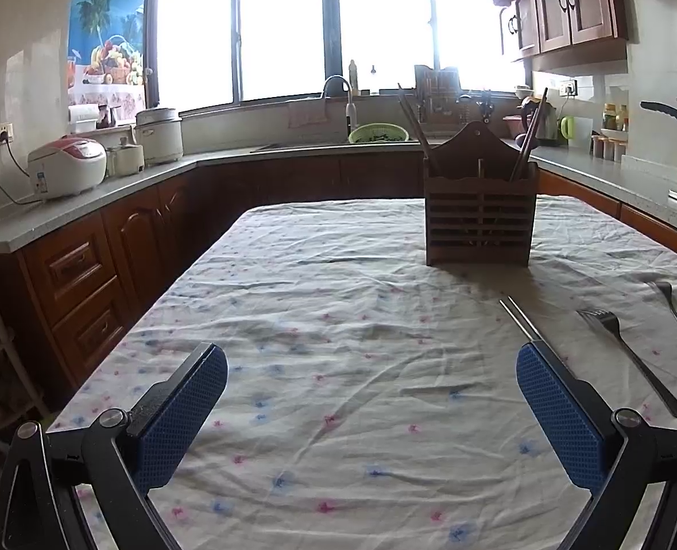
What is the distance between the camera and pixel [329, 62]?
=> 1.97 meters
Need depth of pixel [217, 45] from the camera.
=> 1.96 meters
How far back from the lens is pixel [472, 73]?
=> 1.91 meters
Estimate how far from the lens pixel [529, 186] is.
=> 0.38 meters
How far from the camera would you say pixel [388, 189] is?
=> 1.56 meters
